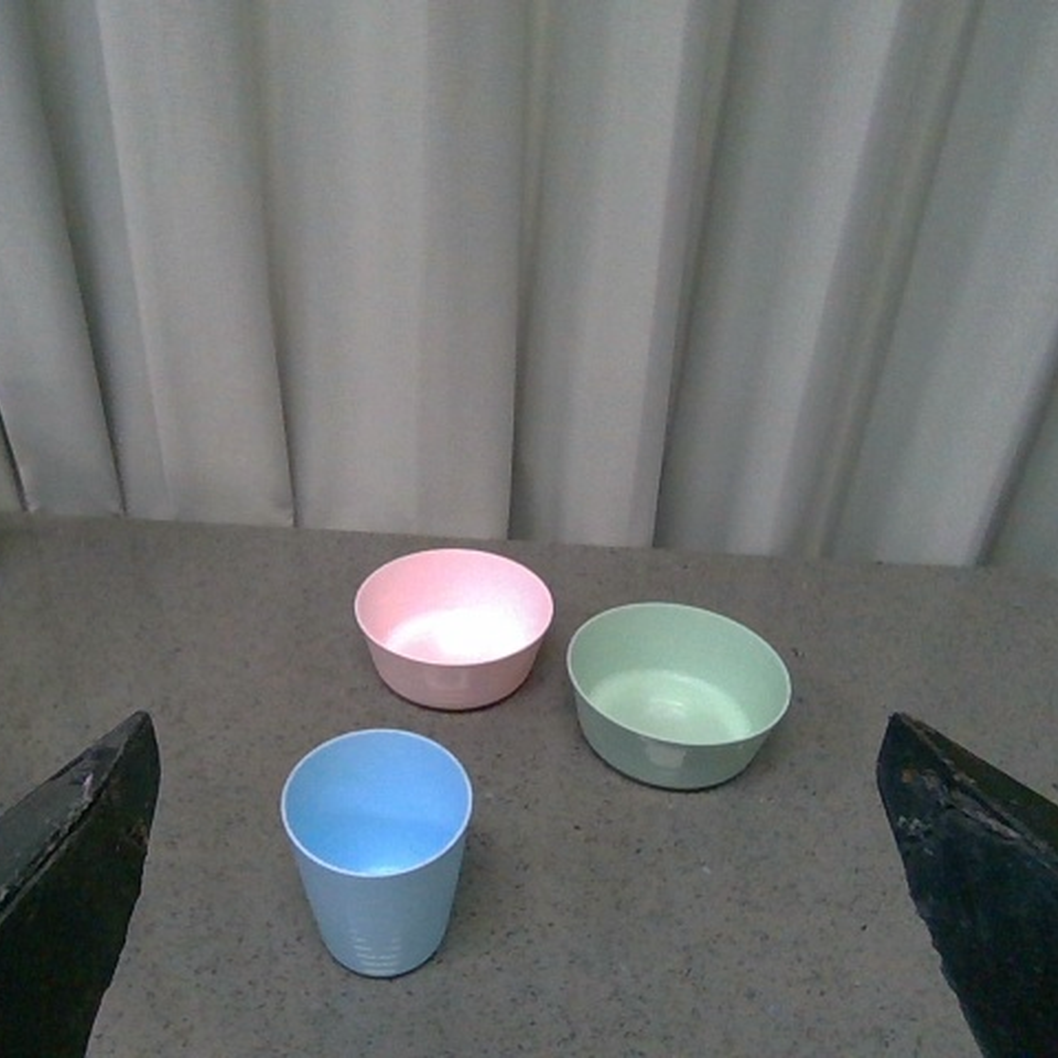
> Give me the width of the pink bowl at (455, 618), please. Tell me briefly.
It measures about 11 cm.
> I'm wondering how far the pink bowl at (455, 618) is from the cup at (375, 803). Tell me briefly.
About 20 cm, straight-line.
